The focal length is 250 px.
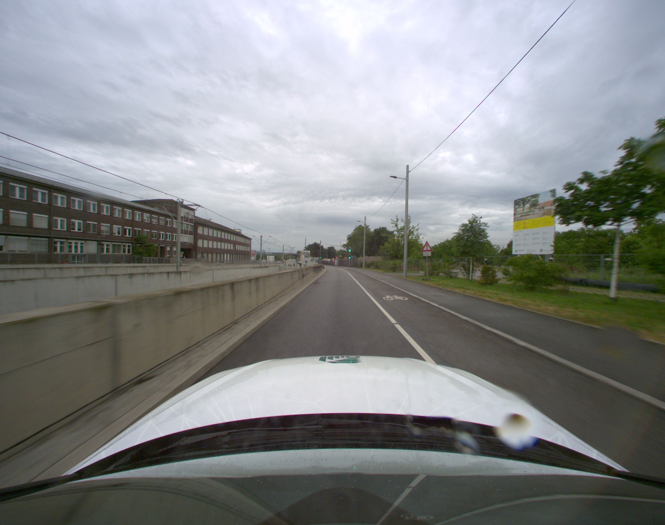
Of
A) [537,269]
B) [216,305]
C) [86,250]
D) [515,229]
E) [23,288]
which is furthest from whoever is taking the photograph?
[86,250]

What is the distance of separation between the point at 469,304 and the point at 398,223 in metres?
52.9

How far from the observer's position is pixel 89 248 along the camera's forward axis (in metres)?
47.3

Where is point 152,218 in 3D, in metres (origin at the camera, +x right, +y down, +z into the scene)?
(-44.72, -10.76, 63.29)

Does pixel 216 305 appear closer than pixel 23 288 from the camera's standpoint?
Yes

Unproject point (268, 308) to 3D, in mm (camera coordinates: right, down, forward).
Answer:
(-1934, 1360, 7633)

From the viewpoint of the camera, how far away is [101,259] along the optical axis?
49669 mm

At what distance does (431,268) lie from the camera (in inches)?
973

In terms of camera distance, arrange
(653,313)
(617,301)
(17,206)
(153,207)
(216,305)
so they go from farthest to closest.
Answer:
(153,207)
(17,206)
(617,301)
(653,313)
(216,305)

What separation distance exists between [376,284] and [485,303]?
7895mm

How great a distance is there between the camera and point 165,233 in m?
67.8

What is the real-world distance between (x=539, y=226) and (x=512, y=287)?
39.2 feet

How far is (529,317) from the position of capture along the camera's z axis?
6450 millimetres

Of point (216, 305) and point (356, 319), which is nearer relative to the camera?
point (216, 305)

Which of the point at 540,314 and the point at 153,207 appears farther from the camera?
the point at 153,207

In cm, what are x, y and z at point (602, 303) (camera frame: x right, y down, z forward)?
(898, 135, 820)

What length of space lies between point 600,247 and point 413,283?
77.6m

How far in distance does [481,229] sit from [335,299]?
39.4 ft

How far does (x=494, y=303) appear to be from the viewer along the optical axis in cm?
846

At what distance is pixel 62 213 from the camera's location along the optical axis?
42.5 meters

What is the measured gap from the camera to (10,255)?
33.5 meters

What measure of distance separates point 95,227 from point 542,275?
218 ft

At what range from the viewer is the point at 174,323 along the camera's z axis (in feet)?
12.0
